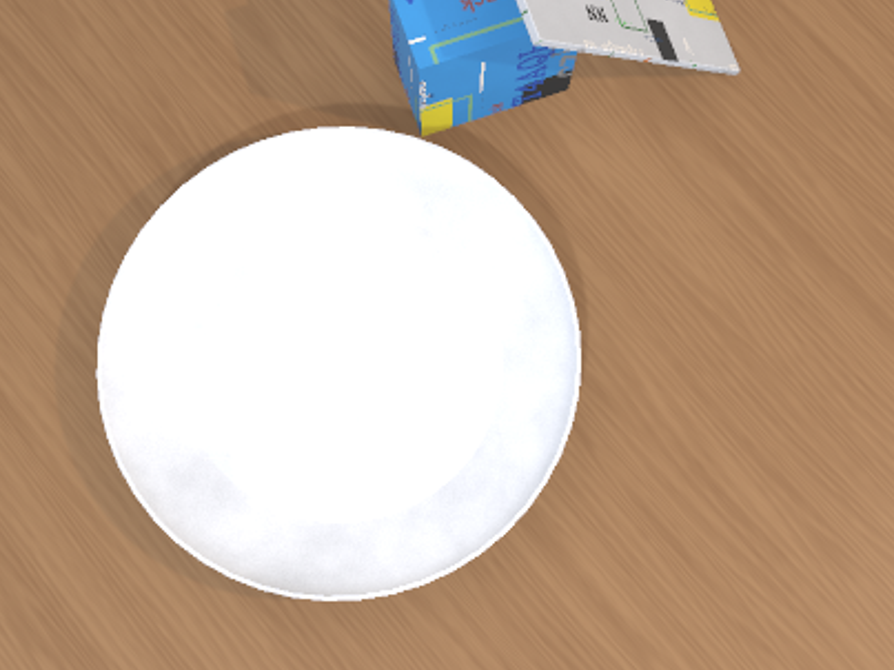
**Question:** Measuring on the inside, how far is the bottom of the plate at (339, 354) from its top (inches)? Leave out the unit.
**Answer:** 0.6

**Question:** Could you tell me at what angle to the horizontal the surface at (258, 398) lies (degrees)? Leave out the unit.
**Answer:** 0

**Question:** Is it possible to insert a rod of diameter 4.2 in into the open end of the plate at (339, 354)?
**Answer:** Yes.

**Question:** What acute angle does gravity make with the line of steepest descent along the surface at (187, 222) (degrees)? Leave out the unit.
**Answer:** 64

